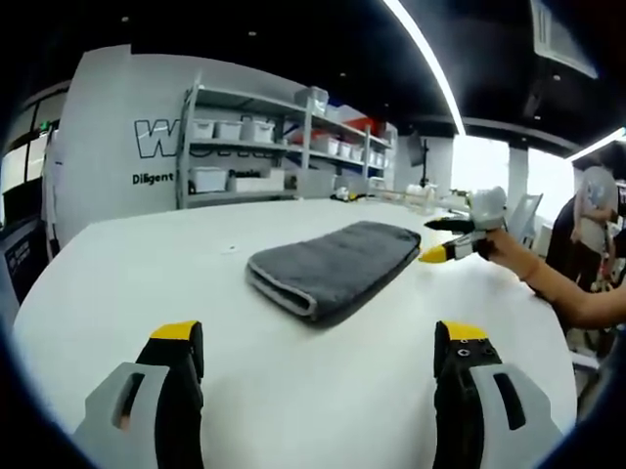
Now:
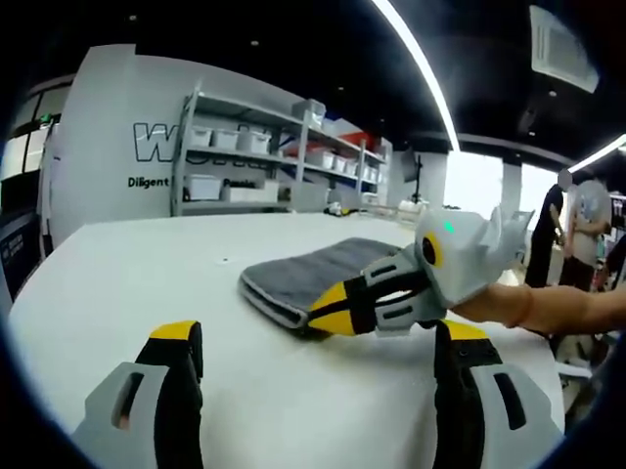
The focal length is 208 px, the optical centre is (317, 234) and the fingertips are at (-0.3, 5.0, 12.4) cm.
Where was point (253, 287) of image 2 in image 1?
[261, 274]
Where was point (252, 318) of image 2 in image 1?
[260, 305]
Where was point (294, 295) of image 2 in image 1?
[303, 279]
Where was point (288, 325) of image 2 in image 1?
[297, 312]
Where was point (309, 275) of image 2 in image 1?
[318, 259]
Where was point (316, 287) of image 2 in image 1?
[326, 271]
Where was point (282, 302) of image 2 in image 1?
[290, 286]
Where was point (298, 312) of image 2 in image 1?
[308, 297]
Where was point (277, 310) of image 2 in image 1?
[286, 295]
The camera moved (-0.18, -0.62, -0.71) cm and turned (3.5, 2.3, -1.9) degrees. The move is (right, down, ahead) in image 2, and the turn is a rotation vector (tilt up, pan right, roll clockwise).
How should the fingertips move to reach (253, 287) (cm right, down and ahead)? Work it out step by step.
Same point in image 1: (261, 274)
Lens distortion: small
Without the rotation = (261, 274) rotated by (-3.5, -2.3, 1.9) degrees = (250, 286)
Parallax in x = 250 - 253 = -3 px, too small to triangulate
Estimated depth: about 25.0 cm
Right of the camera: about -8.1 cm
Down from the camera: about 6.8 cm
Offset = (right, down, depth) - fingertips = (-8.1, 6.8, 25.0) - (-0.3, 5.0, 12.4) = (-7.8, 1.8, 12.6) cm
Between the fingers? no
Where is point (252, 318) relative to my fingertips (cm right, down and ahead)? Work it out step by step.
Same point in image 1: (260, 305)
Lens distortion: small
Without the rotation = (260, 305) rotated by (-3.5, -2.3, 1.9) degrees = (247, 318)
Parallax in x = 247 - 252 = -5 px, too small to triangulate
Estimated depth: about 22.4 cm
Right of the camera: about -7.7 cm
Down from the camera: about 9.9 cm
Offset = (right, down, depth) - fingertips = (-7.7, 9.9, 22.4) - (-0.3, 5.0, 12.4) = (-7.4, 4.9, 10.0) cm
Between the fingers? no
